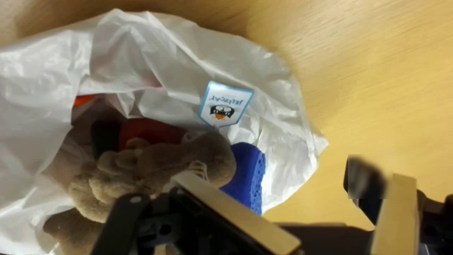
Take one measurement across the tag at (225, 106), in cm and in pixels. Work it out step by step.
True size ~ 3.3 cm
Opposite edges: (202, 101), (244, 111)
Apparent size = sqrt((244 - 202)**2 + (111 - 101)**2) = 43 px
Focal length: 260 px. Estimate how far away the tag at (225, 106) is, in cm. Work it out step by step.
Distance from the camera = focal length * true size / apparent size = 260 * 3.3 / 43 = 20.0 cm
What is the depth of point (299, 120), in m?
0.191
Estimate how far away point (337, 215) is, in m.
0.604
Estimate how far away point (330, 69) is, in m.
0.266
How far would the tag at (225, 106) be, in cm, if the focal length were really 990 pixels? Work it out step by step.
Distance from the camera = focal length * true size / apparent size = 990 * 3.3 / 43 = 76.0 cm
